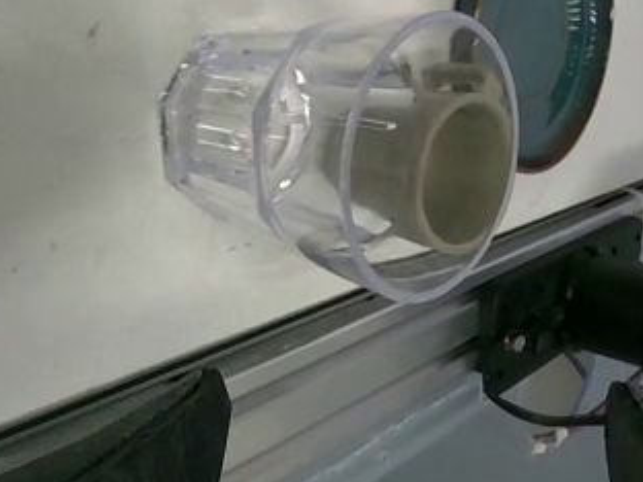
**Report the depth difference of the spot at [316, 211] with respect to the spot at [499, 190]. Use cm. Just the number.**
-8.5

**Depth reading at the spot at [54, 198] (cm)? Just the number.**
25.0

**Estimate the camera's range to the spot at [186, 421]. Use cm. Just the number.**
13.1

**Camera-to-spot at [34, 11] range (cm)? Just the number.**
23.5

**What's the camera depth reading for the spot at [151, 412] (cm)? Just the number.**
12.5

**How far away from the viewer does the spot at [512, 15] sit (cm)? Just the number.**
39.3

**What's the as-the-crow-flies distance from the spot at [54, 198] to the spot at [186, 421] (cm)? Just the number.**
13.7

